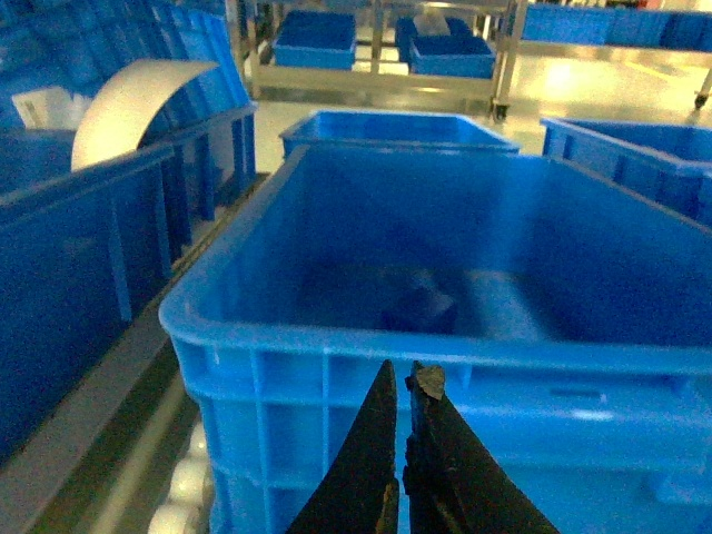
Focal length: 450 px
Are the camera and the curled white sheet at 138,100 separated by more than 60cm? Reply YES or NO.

NO.

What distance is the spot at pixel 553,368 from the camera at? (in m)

0.157m.

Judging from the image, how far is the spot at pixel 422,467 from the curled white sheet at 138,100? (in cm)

52.0cm.

